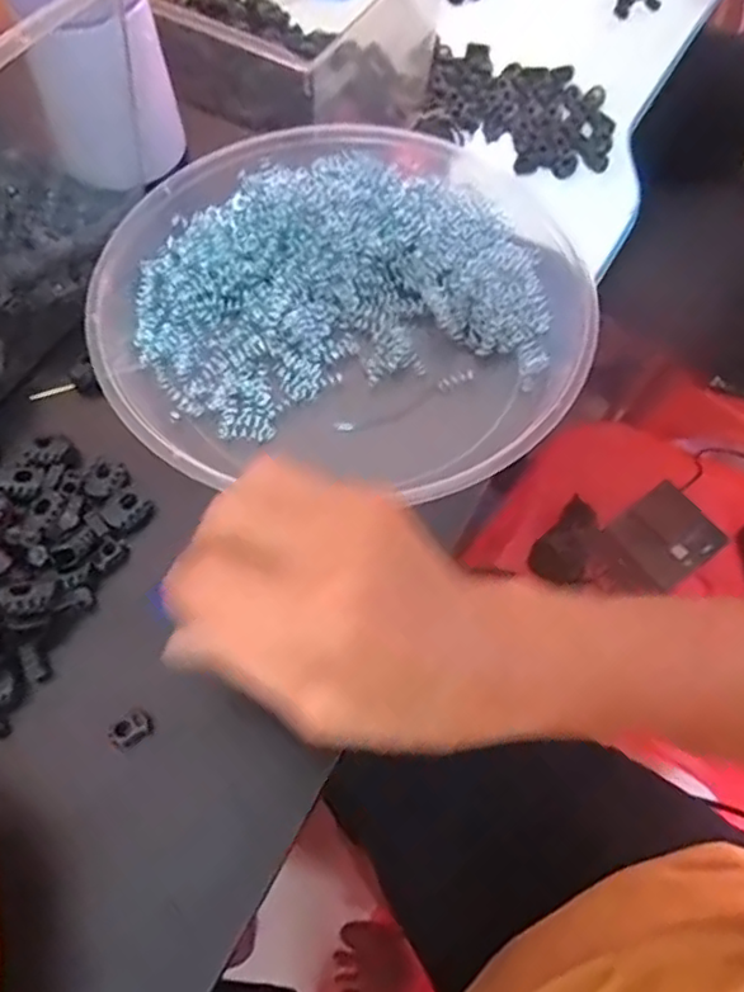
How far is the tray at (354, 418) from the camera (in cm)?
38.0
